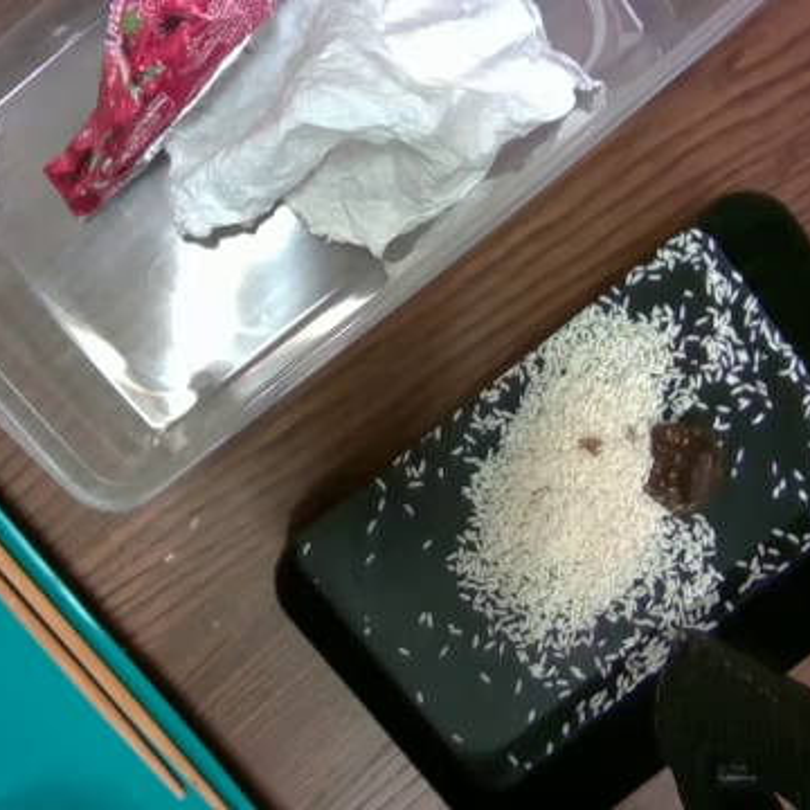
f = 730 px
> Which one is the hand closer to, the red wrapper or the black tray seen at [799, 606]?
The red wrapper
